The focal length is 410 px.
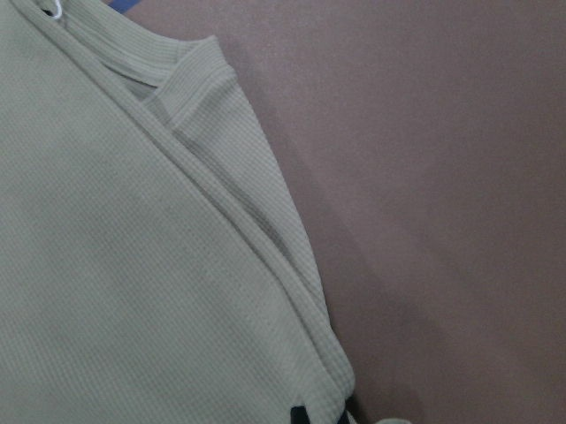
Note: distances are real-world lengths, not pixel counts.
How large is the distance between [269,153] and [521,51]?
0.122 meters

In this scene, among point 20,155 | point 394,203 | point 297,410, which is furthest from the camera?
point 20,155

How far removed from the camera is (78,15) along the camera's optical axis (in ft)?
0.673

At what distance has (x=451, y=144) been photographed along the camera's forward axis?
17.8 centimetres

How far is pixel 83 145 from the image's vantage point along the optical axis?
0.191 m

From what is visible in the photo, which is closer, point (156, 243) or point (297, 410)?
point (297, 410)

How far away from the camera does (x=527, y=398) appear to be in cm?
15.6

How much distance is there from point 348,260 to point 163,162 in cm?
9.2

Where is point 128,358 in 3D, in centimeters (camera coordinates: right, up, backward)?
(-6.5, -6.2, -17.1)

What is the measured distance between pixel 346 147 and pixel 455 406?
0.114 m

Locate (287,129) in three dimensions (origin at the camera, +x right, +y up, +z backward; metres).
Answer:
(0.002, 0.037, -0.187)

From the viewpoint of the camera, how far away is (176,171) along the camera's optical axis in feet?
0.590

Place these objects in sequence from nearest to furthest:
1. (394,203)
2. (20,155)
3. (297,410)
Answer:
(297,410)
(394,203)
(20,155)

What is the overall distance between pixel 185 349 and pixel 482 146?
0.153 metres

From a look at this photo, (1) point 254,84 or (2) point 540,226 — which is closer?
(2) point 540,226

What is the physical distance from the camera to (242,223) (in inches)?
6.83

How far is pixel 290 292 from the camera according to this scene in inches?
6.54

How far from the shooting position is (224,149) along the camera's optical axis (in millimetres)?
184

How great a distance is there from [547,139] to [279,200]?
11.7cm

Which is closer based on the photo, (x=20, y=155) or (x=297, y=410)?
(x=297, y=410)

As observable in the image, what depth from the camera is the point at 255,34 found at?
7.81 inches

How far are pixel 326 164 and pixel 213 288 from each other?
2.86 inches

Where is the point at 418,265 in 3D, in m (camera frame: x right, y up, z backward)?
(0.056, -0.023, -0.170)
